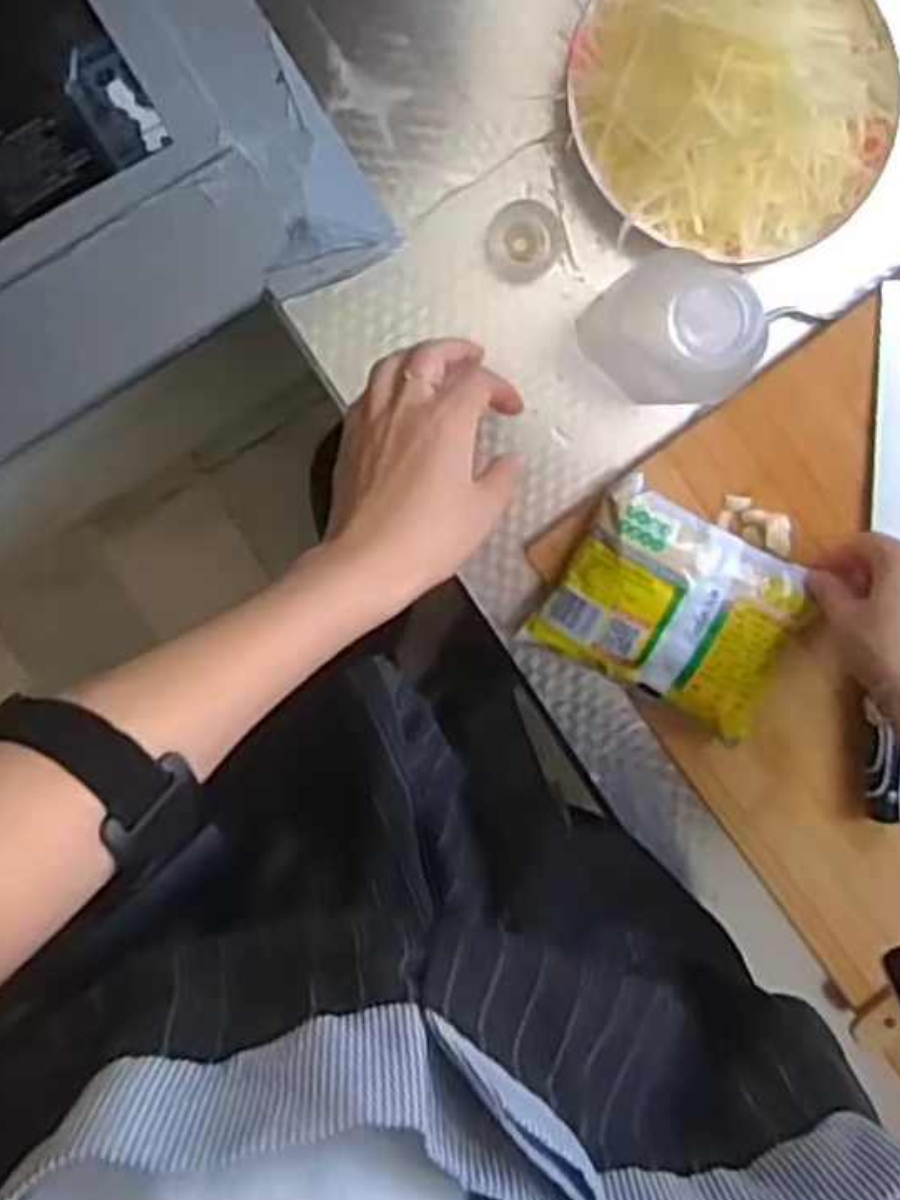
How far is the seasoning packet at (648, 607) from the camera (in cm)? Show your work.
Edges: (574, 550), (775, 663)
Real size ≈ 12.6 cm
Size in the image = √((775 - 574)² + (663 - 550)²) = 231 px
Focal length ≈ 1120 px
Distance from the camera = focal length · real size / size in the image = 1120 · 12.6 / 231 = 61.1 cm
